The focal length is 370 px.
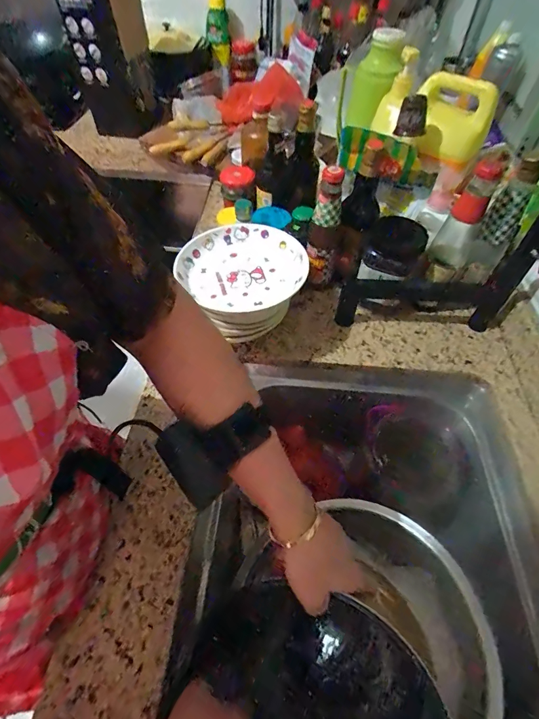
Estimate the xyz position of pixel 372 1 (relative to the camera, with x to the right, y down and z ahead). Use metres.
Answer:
(0.290, -1.010, 1.039)

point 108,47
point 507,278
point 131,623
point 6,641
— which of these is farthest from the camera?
point 108,47

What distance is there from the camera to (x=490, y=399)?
0.586m

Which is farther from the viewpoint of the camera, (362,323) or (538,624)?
(362,323)

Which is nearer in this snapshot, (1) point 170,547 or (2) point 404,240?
(1) point 170,547

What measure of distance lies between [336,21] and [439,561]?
4.767 feet

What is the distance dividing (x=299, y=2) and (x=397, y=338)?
1.135 m

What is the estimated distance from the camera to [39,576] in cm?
32.1

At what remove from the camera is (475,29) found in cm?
105.6

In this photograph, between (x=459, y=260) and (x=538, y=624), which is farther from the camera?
(x=459, y=260)

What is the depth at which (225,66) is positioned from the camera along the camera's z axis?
45.96 inches

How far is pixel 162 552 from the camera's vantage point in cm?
43.6

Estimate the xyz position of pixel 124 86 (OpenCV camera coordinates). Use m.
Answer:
(-0.376, -0.711, 0.957)

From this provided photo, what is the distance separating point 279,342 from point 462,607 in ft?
1.486

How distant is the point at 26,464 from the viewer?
0.203 metres

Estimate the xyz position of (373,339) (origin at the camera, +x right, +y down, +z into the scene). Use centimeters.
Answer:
(17.9, -3.4, 63.2)

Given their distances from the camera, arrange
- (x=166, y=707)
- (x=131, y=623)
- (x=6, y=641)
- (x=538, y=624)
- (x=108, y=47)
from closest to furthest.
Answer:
(x=6, y=641) < (x=166, y=707) < (x=131, y=623) < (x=538, y=624) < (x=108, y=47)

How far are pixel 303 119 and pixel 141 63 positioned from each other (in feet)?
2.095

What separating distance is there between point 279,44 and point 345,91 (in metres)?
0.567

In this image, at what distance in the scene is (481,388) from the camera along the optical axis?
1.958 ft

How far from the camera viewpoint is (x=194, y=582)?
1.377 ft

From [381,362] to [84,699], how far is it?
54.3 cm

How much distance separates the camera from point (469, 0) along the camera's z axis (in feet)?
3.617
